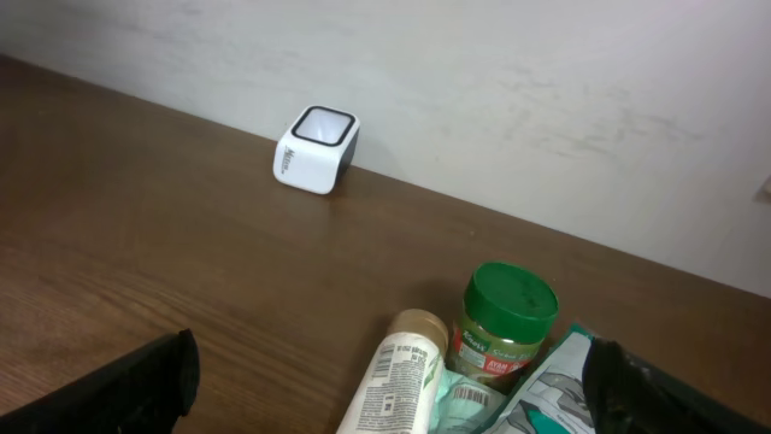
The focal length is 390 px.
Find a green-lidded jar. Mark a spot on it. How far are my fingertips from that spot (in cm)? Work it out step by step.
Where the fingertips would meet: at (381, 359), depth ≈ 9.5 cm
Green-lidded jar: at (504, 321), depth ≈ 26.7 cm
Forward = object depth − fingertip depth = 26.7 − 9.5 = 17.2 cm
Right of the fingertips ≈ 8.4 cm
Down from the fingertips ≈ 3.7 cm
Total distance = √(forward² + right² + down²) = √(17.2² + 8.4² + 3.7²) = 19.5 cm
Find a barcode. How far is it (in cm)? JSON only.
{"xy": [466, 393], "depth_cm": 26.8}
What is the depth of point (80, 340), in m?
0.274
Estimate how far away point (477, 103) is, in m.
0.570
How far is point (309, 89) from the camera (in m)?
0.634
